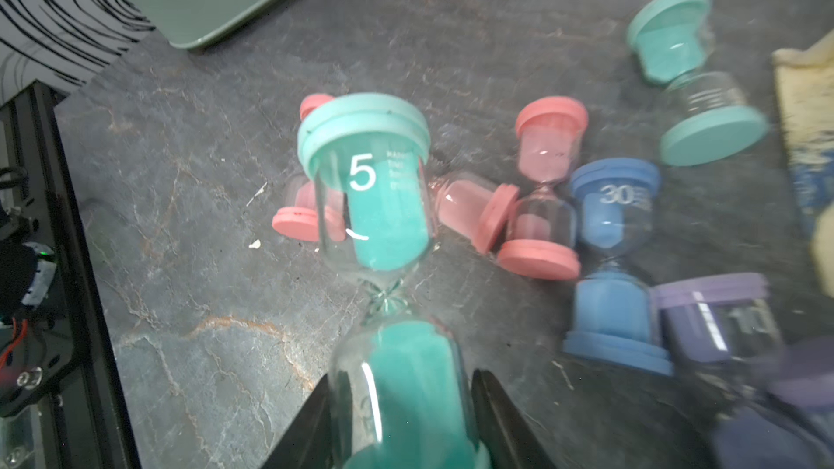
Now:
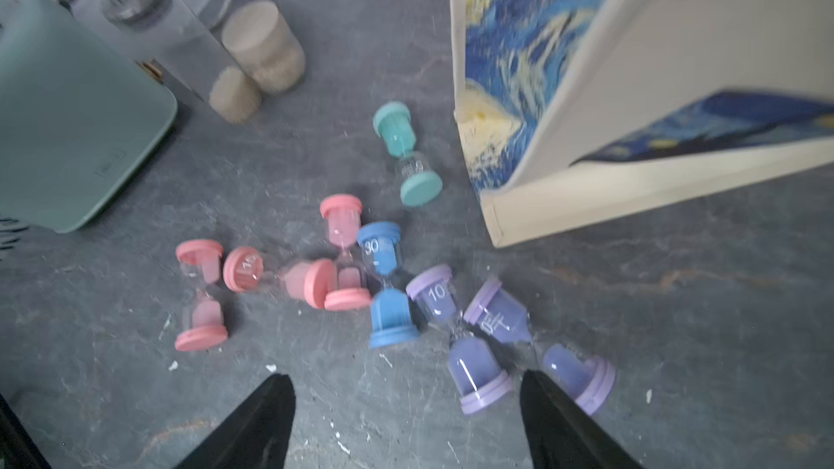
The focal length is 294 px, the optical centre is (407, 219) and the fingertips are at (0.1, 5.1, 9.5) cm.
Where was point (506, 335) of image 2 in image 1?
out of view
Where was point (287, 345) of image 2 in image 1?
[410, 284]
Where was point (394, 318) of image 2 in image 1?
[624, 325]
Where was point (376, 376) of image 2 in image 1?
[540, 390]
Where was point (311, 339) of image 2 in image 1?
[446, 291]
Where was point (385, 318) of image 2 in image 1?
[607, 319]
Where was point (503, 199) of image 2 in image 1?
out of view
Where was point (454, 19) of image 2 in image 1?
out of view
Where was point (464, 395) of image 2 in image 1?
out of view
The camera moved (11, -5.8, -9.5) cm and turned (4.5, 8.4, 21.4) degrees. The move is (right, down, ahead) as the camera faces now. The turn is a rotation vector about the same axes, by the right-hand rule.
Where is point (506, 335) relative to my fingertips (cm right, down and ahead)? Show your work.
In image 1: out of view, so can't triangulate
Estimated depth ≈ 22.9 cm
Right of the camera ≈ 7.7 cm
Down from the camera ≈ 8.4 cm
From the fingertips = (right, down, depth) − fingertips = (7.7, 8.4, 22.9) − (0.1, 5.1, 9.5) = (7.6, 3.3, 13.4) cm
Between the fingers? no
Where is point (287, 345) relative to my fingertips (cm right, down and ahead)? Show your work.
In image 1: (410, 284)
Lens distortion: small
Corrected for the turn = (410, 284) rotated by (-4.5, -8.4, -21.4) degrees = (396, 311)
Parallax in x = 396 − 287 = 109 px
Pixels from centre = 396 − 407 = -11 px
Depth = (focal length × move right − pixels from centre × move ahead) ÷ parallax = (294 × 11 − (-11) × (-9.5)) ÷ 109 = (3234 − 104.5) ÷ 109 = 3129.5 ÷ 109 = 28.7 cm
Right of the camera ≈ -11.7 cm
Down from the camera ≈ 11.5 cm
From the fingertips = (right, down, depth) − fingertips = (-11.7, 11.5, 28.7) − (0.1, 5.1, 9.5) = (-11.8, 6.4, 19.2) cm
Between the fingers? no
